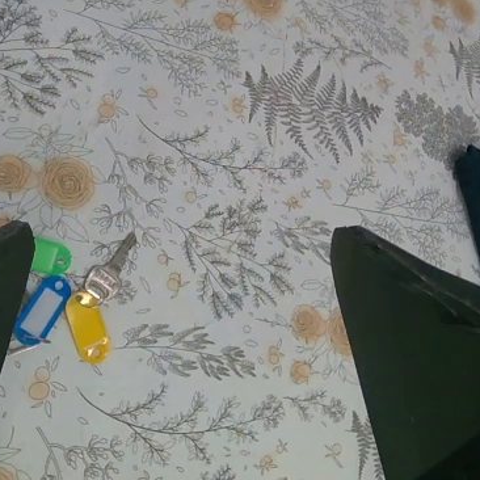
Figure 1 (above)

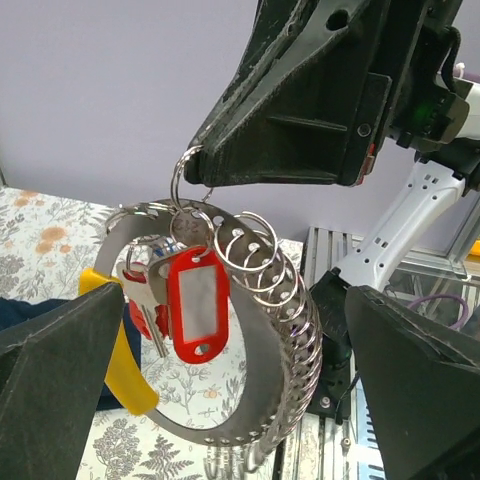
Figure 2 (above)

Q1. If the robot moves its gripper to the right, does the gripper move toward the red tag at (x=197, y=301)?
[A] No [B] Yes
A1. A

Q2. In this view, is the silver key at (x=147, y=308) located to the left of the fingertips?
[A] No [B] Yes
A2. B

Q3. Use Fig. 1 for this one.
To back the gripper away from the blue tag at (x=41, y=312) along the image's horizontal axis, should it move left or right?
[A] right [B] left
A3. A

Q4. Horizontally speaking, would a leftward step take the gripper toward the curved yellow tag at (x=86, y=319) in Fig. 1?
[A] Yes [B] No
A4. A

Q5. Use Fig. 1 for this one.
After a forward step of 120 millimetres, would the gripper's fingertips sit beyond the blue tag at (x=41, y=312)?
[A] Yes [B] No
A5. A

